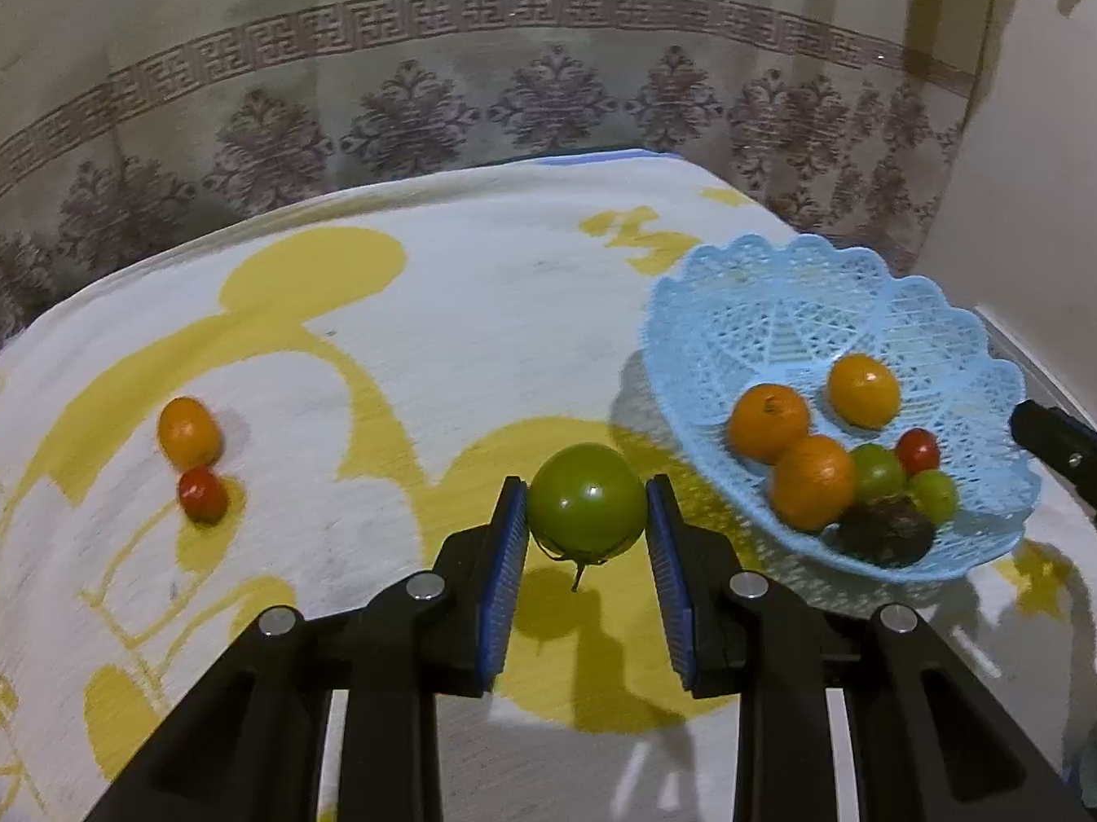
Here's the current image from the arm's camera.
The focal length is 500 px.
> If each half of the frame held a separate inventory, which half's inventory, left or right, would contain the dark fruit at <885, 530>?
Right.
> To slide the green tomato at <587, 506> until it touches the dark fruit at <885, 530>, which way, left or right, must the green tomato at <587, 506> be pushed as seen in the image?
Right.
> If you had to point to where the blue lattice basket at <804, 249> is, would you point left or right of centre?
Right.
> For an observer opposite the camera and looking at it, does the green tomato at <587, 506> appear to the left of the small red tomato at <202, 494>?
Yes.
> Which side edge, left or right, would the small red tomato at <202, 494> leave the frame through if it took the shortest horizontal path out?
Left.
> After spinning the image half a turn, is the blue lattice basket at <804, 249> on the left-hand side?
Yes.
